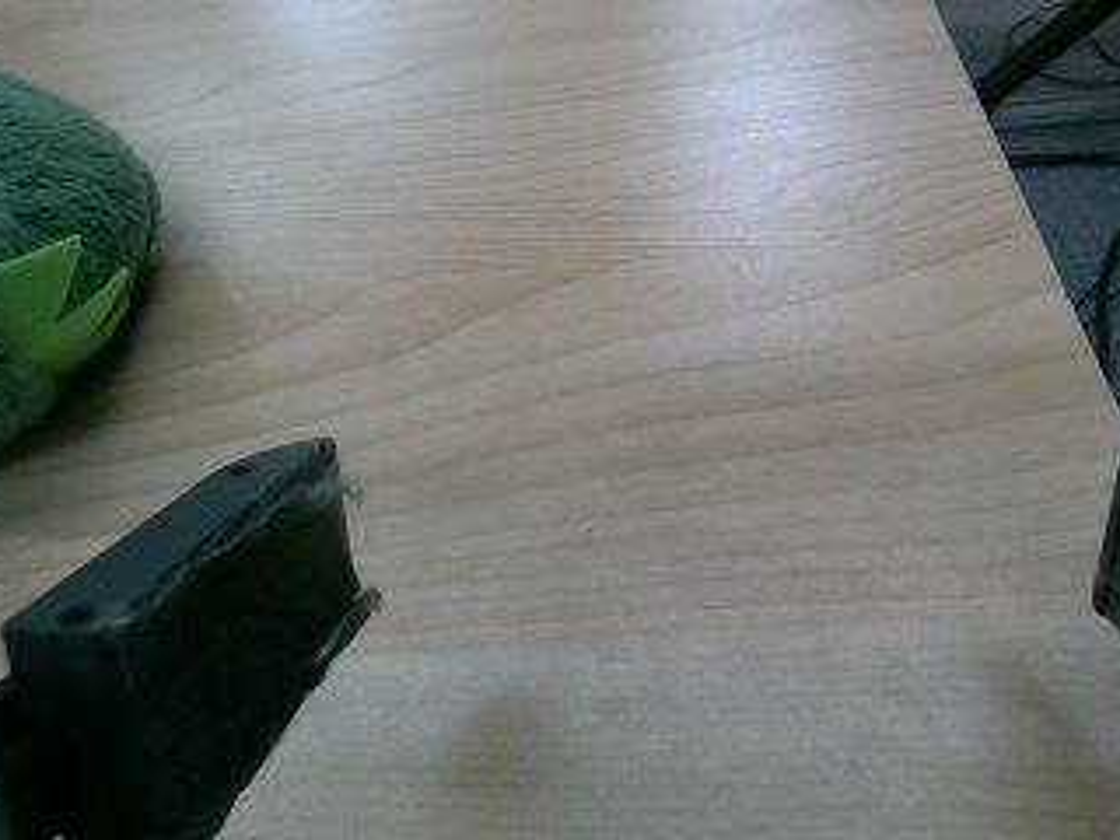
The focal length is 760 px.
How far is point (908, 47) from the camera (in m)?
0.21
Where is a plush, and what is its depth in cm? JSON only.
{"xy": [1, 225], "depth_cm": 13.3}
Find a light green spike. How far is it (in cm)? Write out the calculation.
Pixel: (43, 299)
Edges: (19, 259), (104, 343)
Apparent span = sqrt((104 - 19)^2 + (343 - 259)^2) = 120 px
Actual span ≈ 2.3 cm
Depth = focal length * actual span / apparent span = 760 * 2.3 / 120 = 14.6 cm
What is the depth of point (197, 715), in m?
0.06
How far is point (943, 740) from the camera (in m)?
0.10
